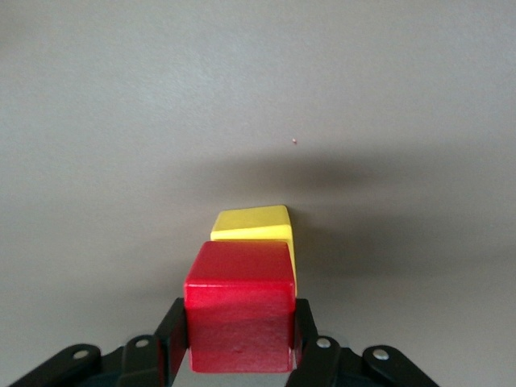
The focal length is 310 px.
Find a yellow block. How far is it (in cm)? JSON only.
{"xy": [268, 223], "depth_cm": 19.8}
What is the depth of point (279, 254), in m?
0.168
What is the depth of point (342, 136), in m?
0.220
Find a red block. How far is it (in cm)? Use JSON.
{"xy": [239, 284], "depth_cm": 14.0}
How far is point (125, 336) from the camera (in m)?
0.260
